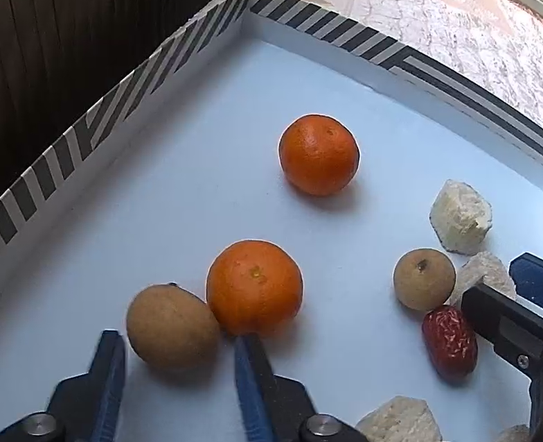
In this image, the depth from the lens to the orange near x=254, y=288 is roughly 12.6 cm.
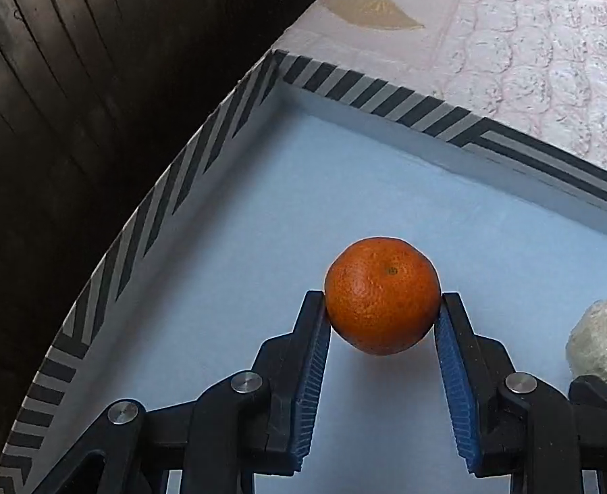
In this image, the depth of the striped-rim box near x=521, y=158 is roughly 14.8 cm.
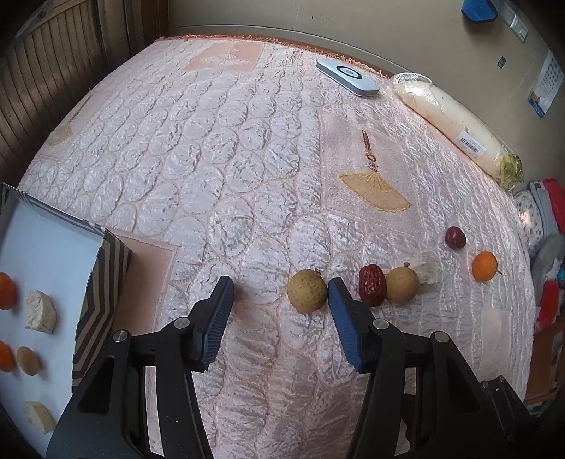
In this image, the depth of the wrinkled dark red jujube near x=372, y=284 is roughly 12.7 cm.
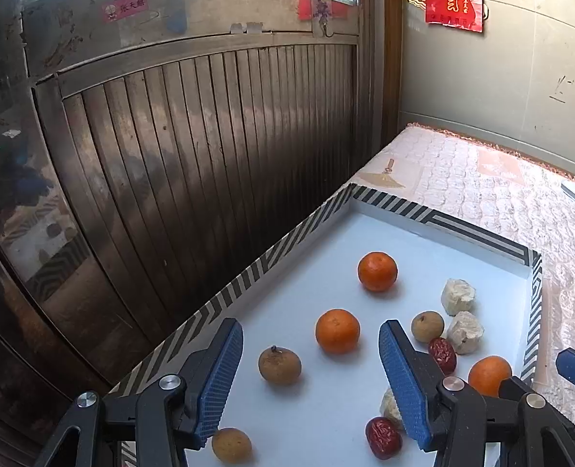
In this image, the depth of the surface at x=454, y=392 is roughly 6.4 cm.
